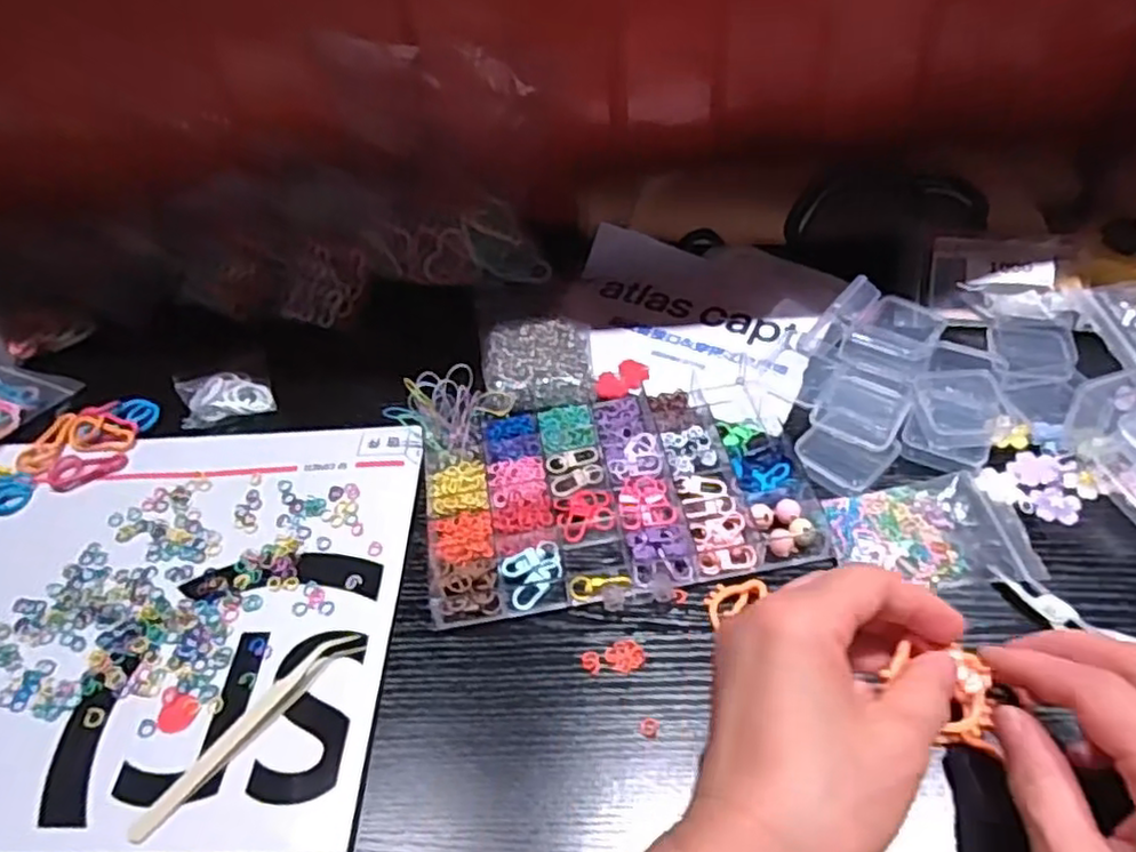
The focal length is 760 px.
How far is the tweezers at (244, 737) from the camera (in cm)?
35.6
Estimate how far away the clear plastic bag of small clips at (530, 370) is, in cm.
50.6
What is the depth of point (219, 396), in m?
0.496
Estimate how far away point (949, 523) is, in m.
0.391
